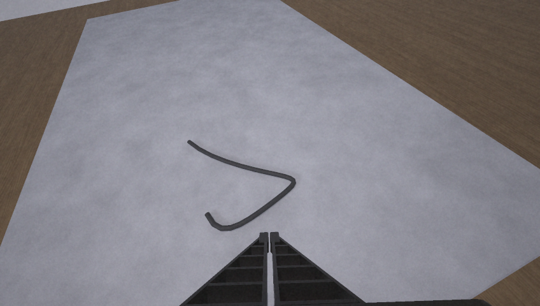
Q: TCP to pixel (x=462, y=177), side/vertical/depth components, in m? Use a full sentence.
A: The fingertips will meet pixel (x=462, y=177) after a gripper-frame move of 0.260 metres right, 0.018 metres up and 0.144 metres forward.
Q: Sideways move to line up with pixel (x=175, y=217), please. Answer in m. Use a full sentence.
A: With respect to the gripper tips, the lateral displacement of pixel (x=175, y=217) is 0.121 metres left.
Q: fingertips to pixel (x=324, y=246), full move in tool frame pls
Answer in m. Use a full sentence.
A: To bring the fingertips to pixel (x=324, y=246), the gripper must move 0.064 metres right, 0.054 metres down and 0.100 metres forward.
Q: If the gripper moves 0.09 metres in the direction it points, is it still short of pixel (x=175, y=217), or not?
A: Yes
